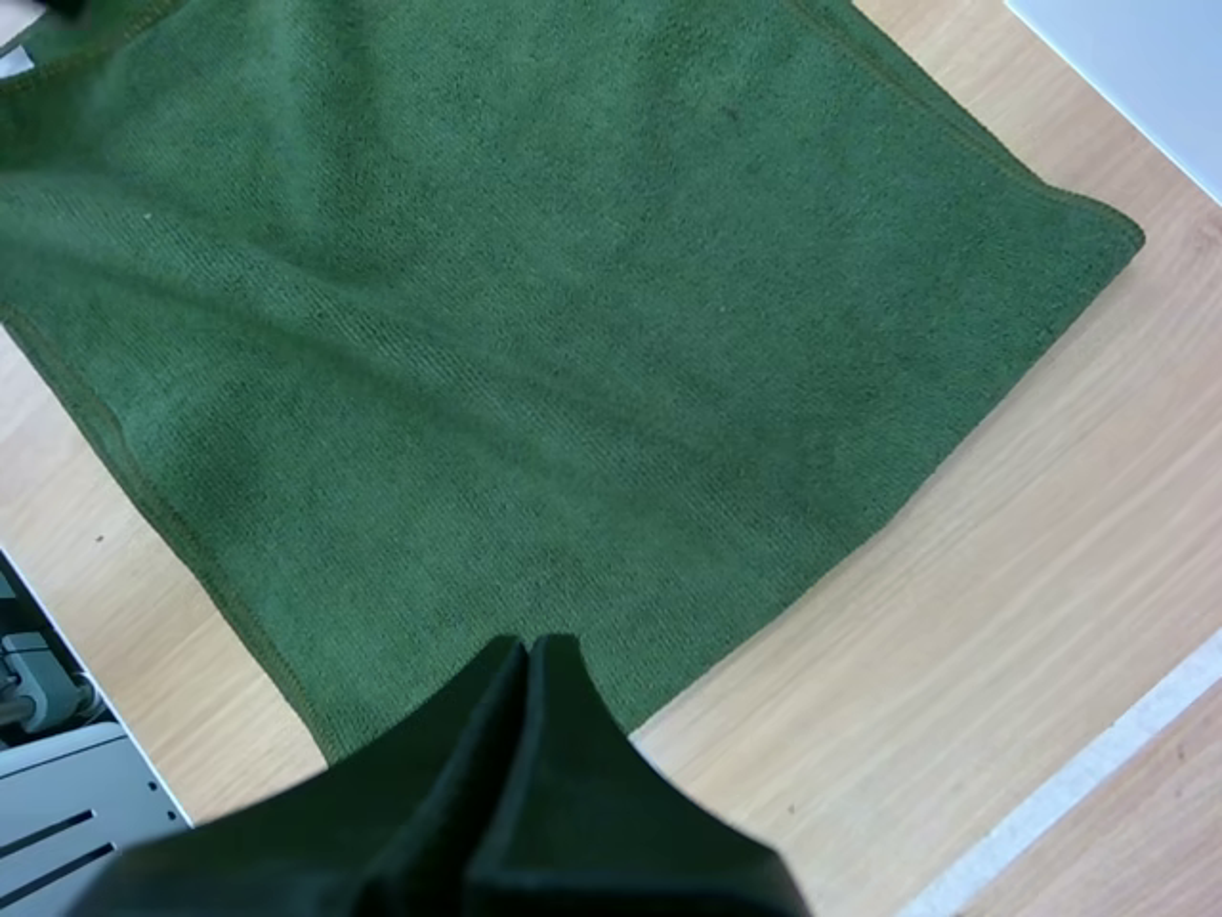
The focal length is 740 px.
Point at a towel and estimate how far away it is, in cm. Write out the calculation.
Pixel: (537, 325)
Edge pixels: (44, 380), (1018, 380)
Apparent span = 1018 - 44 = 974 px
Physical span ≈ 38.2 cm
Depth = focal length * physical span / apparent span = 740 * 38.2 / 974 = 29.0 cm
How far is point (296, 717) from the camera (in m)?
0.279
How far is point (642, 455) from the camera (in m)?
0.279
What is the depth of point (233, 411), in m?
0.292
